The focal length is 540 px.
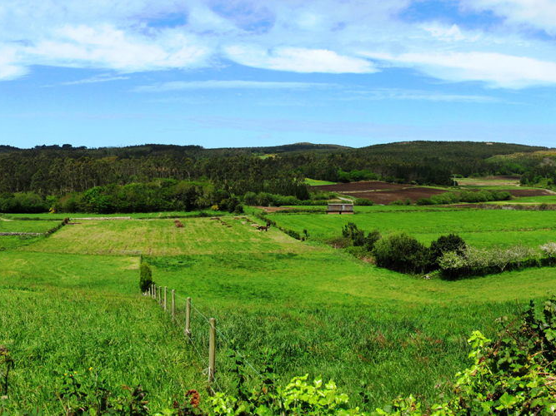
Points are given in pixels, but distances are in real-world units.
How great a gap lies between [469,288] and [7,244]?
42561 millimetres

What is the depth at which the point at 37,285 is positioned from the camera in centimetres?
2483

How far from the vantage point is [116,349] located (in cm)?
898

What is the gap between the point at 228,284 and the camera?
33091 millimetres

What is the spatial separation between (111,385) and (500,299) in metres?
22.0

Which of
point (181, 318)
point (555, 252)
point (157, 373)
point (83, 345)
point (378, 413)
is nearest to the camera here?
point (378, 413)

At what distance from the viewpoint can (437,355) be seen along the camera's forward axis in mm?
9092

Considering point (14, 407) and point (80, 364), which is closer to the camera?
point (14, 407)

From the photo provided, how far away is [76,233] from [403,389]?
6270cm

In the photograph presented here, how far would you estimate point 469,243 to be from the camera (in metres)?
50.1

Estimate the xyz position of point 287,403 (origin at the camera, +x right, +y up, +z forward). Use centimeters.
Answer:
(7, -126, 347)

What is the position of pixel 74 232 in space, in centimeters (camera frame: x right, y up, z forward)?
(-2357, -290, 6537)

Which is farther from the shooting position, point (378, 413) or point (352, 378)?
point (352, 378)

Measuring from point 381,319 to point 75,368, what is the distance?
26.3 ft

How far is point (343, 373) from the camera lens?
834 cm

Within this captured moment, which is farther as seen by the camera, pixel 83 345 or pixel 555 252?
pixel 555 252

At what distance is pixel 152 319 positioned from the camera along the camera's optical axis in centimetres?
1226

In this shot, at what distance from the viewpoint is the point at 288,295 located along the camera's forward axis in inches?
1160

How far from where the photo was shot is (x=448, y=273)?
3940cm

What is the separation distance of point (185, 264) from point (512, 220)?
4931 cm

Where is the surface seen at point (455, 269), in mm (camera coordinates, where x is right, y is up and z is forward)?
(13180, -4599, 39148)

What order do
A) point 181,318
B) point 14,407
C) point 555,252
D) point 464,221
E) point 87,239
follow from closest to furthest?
1. point 14,407
2. point 181,318
3. point 555,252
4. point 87,239
5. point 464,221

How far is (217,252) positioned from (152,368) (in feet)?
141
